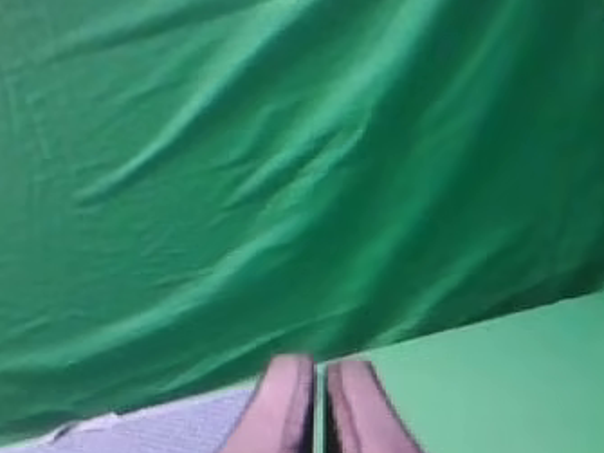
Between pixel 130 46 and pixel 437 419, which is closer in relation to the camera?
pixel 437 419

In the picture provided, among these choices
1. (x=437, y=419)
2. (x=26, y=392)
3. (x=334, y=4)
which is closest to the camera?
(x=437, y=419)

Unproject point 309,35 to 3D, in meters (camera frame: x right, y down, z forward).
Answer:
(0.006, -0.155, 0.716)

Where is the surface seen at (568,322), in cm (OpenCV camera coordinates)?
(20.1, 7.2, 67.9)

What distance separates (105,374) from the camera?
810 mm

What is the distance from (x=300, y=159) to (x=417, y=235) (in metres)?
0.12

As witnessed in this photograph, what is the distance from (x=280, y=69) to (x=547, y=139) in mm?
225

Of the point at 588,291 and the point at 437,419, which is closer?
the point at 437,419

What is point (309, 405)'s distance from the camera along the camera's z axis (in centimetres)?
10.5

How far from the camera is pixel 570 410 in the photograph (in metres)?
0.56

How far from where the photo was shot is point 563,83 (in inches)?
27.90

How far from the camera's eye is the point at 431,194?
2.416ft

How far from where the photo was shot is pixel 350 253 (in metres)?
0.76

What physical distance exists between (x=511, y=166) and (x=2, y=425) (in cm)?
51.0

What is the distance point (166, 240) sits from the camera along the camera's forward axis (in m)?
0.78

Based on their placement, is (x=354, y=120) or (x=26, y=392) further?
(x=26, y=392)

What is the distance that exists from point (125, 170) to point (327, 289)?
201mm

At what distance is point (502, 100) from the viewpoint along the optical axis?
715mm

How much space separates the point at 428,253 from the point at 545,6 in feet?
0.73

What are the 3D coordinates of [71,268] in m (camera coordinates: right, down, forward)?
(-0.202, 0.036, 0.790)

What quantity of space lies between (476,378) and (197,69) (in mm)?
331

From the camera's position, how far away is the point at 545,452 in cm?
52.7

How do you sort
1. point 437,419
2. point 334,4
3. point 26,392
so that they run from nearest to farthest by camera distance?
point 437,419, point 334,4, point 26,392
